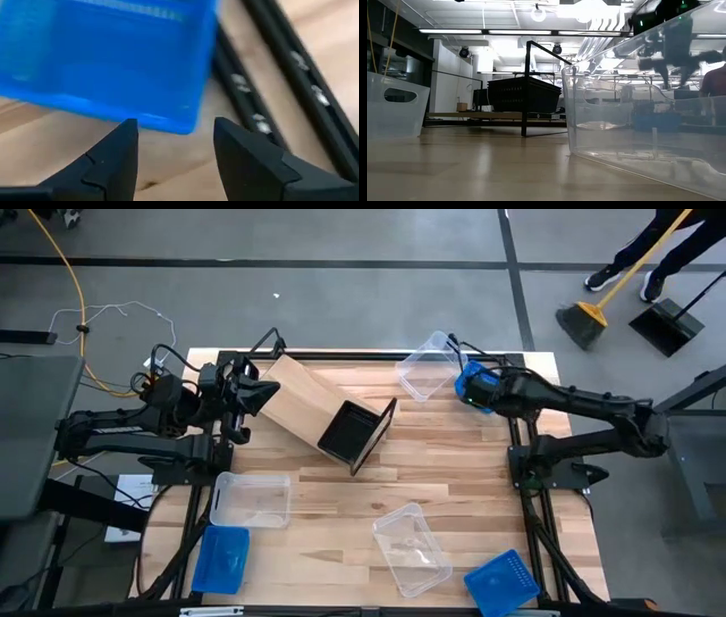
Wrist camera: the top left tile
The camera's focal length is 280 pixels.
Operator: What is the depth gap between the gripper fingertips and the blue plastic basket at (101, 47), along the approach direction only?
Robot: 6.1 in or so.
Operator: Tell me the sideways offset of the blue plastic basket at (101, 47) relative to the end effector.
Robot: Should be 2.4 in left.
